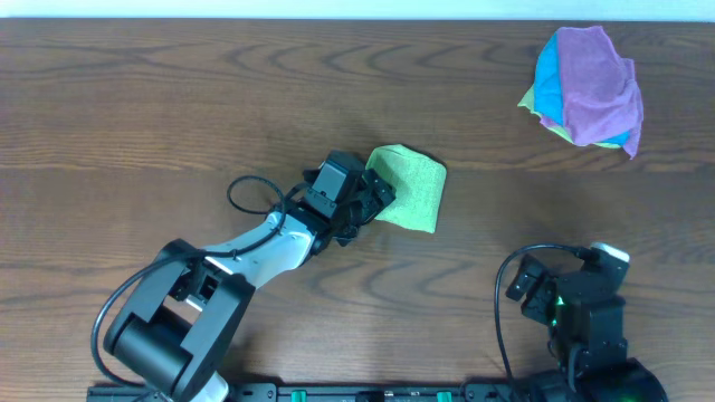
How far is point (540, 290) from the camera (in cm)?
65.4
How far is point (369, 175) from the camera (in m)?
0.834
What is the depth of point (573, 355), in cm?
55.9
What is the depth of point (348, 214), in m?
0.771
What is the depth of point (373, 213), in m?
0.806
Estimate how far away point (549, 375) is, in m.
0.706
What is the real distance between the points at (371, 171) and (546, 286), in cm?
32.5
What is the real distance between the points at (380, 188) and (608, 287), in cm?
37.8
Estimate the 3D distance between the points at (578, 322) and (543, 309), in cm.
12.6
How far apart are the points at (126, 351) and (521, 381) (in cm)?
52.2
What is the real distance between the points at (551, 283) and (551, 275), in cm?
1.1
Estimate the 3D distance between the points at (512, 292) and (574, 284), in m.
0.146
